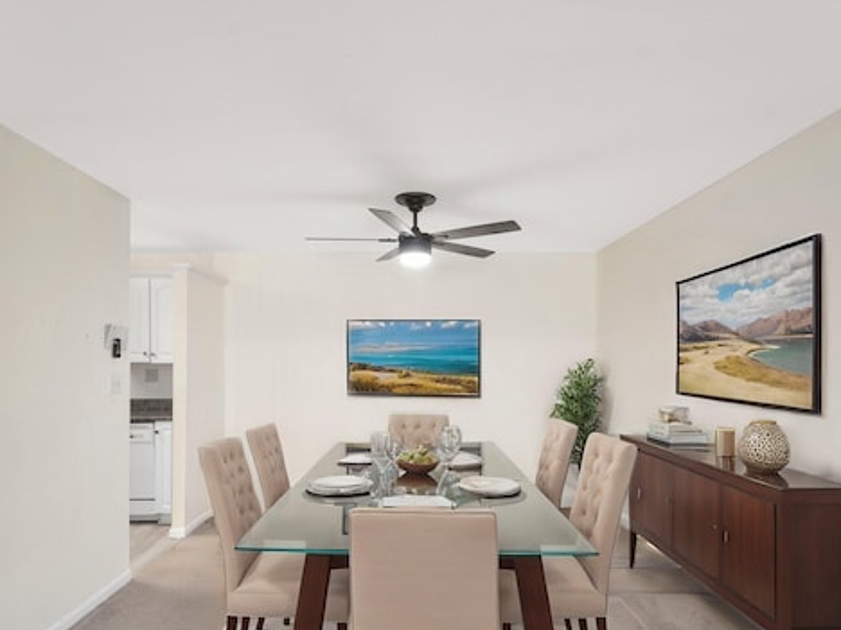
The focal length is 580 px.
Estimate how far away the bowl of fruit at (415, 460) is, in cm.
294.3
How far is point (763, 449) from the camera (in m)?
2.594
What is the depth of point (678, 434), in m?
3.469
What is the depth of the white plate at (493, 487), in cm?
259.8
